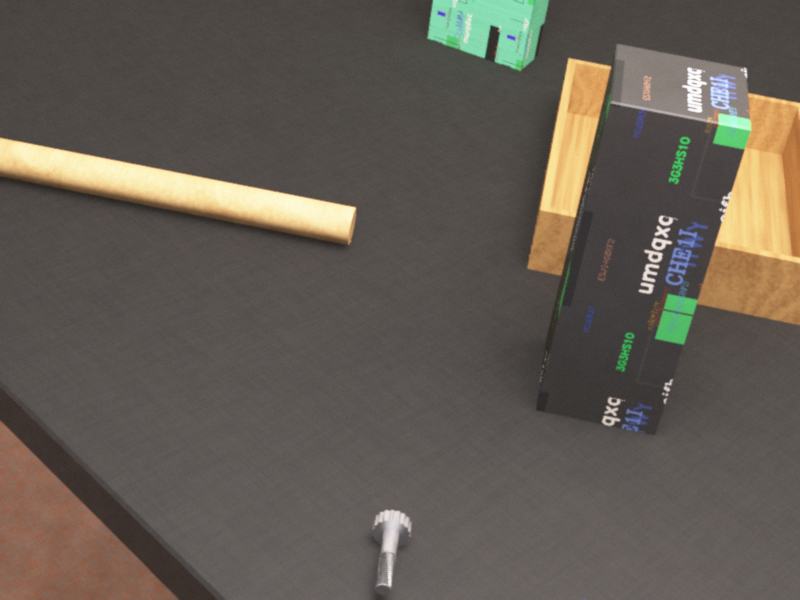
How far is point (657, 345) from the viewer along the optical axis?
745 millimetres

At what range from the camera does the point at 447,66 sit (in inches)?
44.53

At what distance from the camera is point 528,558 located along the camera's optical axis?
0.691 m

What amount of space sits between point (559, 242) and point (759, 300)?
0.135 metres

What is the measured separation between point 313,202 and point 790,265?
1.010ft

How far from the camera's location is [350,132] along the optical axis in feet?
3.350

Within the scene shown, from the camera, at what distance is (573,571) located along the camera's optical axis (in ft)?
2.256

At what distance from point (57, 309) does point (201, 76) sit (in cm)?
31.7

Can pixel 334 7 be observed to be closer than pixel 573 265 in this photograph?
No

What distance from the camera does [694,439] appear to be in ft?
2.568

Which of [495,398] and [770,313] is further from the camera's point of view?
[770,313]

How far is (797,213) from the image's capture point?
96.4 cm

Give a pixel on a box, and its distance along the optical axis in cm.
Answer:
[643,235], 70.8 cm

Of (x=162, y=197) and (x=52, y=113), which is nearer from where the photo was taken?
(x=162, y=197)

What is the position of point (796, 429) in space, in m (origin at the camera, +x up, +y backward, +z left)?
(-0.076, -0.802, -0.233)

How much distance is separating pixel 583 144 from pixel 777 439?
1.089 ft

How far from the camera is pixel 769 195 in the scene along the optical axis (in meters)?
1.017

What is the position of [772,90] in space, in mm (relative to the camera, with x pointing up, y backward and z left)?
(180, -1172, -320)
